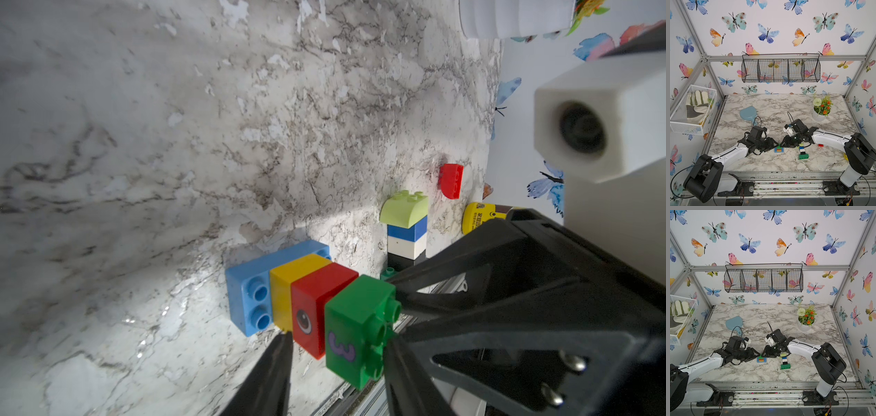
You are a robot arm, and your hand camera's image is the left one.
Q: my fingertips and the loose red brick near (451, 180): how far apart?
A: 12.3 in.
